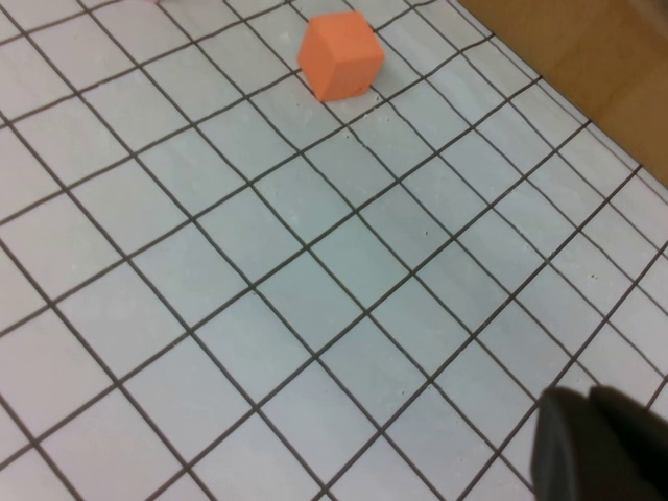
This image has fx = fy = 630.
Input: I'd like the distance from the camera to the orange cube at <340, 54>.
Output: 36.6 cm
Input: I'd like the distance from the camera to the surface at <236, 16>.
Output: 40.8 cm
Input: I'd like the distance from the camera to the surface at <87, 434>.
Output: 26.9 cm
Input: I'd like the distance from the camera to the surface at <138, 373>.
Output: 28.7 cm
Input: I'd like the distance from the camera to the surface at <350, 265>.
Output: 34.8 cm
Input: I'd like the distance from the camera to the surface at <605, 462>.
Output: 8.7 cm
